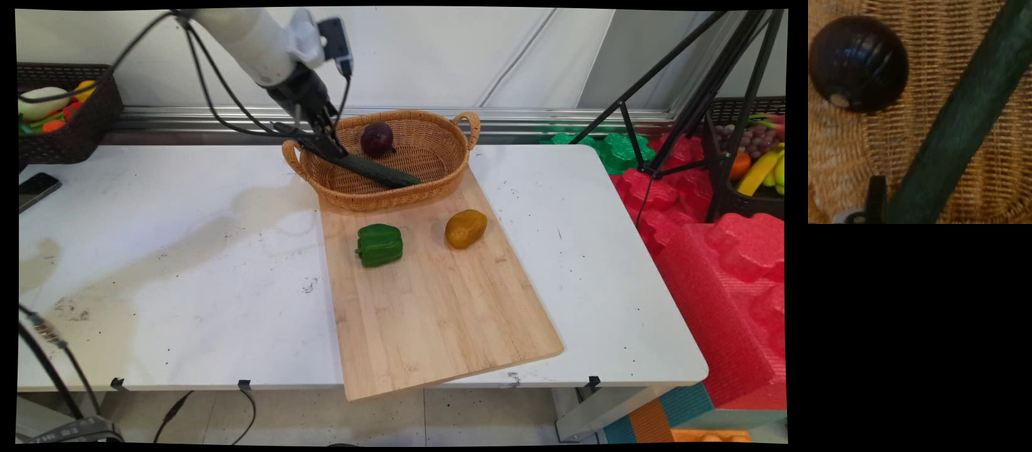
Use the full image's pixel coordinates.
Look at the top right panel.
the onion seen at (x=858, y=63) - width (inches) = 3.1
camera-to-onion seen at (x=858, y=63) distance (inches) = 12.0
the cucumber seen at (x=975, y=101) depth estimate (inches) = 11.5
